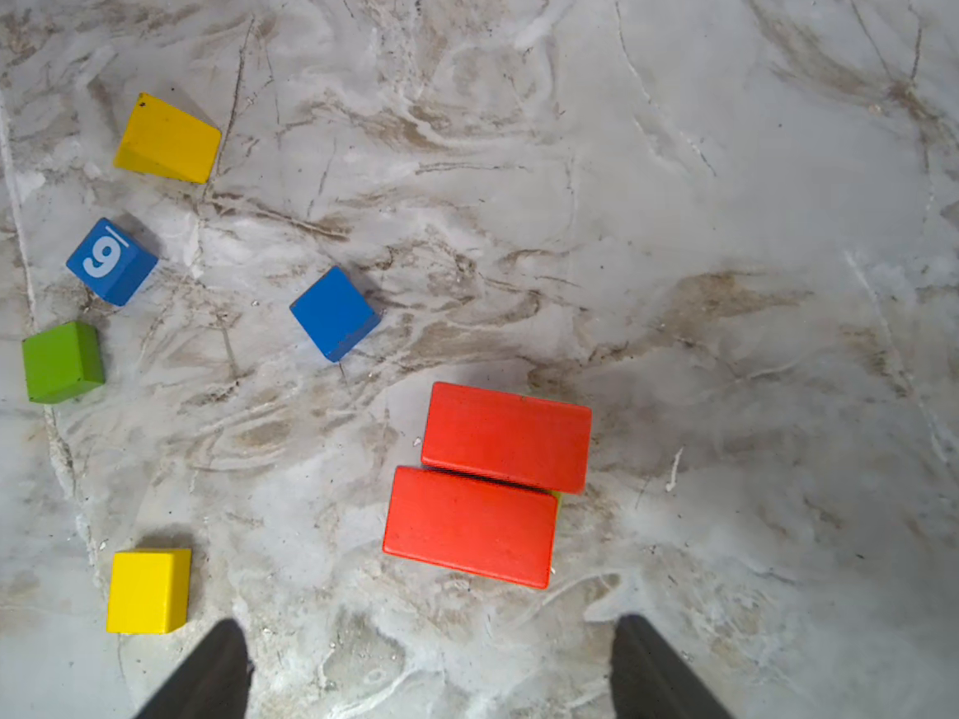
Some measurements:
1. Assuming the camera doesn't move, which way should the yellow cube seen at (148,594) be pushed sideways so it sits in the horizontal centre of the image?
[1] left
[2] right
[2] right
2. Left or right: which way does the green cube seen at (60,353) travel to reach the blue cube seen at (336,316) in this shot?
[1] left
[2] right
[2] right
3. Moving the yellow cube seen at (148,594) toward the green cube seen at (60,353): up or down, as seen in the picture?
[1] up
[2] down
[1] up
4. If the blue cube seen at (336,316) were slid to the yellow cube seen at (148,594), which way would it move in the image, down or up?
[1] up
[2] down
[2] down
